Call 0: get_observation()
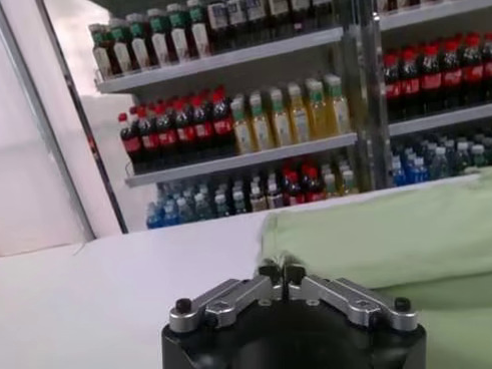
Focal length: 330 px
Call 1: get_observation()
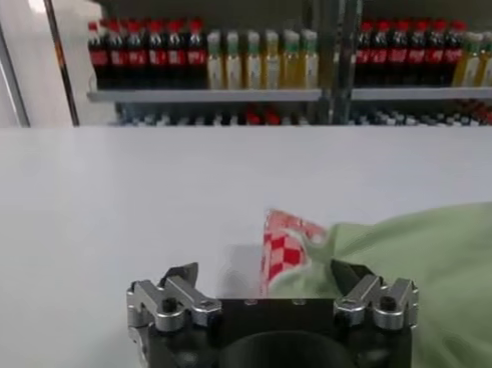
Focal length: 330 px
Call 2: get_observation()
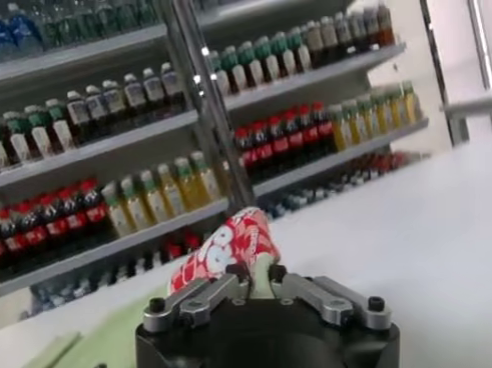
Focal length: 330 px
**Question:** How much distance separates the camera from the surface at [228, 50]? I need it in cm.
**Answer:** Around 130.3 cm.

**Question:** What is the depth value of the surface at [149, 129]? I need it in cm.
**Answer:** Looks like 119.3 cm.

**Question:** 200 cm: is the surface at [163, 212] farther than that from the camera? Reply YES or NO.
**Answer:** NO.

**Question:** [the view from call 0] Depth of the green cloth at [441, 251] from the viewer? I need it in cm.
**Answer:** The depth is 34.9 cm.

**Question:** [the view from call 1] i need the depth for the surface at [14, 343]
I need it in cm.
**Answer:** Looks like 21.4 cm.

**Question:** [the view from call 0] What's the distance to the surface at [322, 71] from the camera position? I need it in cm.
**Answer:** 136.9 cm.

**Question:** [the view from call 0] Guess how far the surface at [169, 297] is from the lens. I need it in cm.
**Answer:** It's roughly 38.9 cm from the lens.

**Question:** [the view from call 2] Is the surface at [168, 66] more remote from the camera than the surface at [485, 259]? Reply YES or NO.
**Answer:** YES.

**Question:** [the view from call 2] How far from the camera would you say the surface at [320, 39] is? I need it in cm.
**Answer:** It's about 139.2 cm away.

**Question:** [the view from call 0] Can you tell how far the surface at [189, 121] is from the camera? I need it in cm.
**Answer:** The surface at [189, 121] sits about 122.6 cm away.

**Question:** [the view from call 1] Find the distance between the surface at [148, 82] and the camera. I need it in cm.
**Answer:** Maybe 125.8 cm.

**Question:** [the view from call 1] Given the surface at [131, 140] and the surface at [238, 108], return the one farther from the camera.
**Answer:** The surface at [238, 108] is the farther one.

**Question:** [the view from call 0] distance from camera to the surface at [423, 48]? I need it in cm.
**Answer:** The depth is 113.1 cm.

